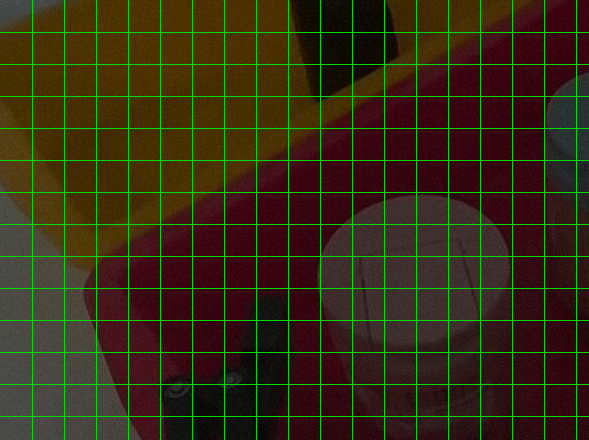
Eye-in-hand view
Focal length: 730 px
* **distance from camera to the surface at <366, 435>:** 242 mm
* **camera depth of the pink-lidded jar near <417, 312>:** 175 mm
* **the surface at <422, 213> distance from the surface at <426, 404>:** 49 mm
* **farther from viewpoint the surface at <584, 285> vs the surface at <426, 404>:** the surface at <584, 285>
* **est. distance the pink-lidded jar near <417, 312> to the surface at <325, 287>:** 25 mm
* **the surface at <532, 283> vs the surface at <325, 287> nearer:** the surface at <325, 287>
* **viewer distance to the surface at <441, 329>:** 171 mm
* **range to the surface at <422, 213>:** 195 mm
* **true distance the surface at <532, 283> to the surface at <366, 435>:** 84 mm
